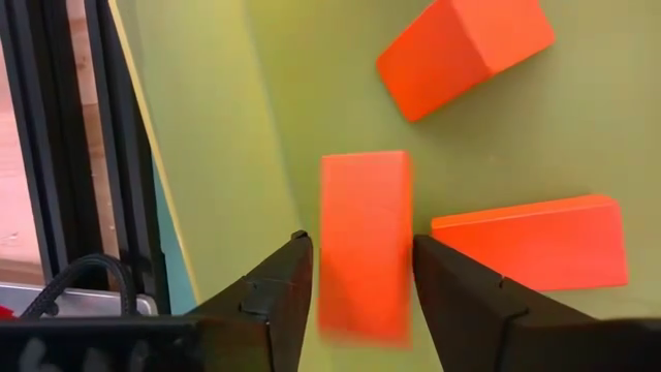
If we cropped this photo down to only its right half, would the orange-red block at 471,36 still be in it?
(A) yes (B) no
A
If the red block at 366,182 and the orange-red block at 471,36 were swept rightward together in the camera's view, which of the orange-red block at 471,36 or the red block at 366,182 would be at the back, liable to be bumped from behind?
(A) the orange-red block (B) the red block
B
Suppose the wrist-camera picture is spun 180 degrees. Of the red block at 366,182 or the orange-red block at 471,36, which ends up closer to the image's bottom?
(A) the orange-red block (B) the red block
A
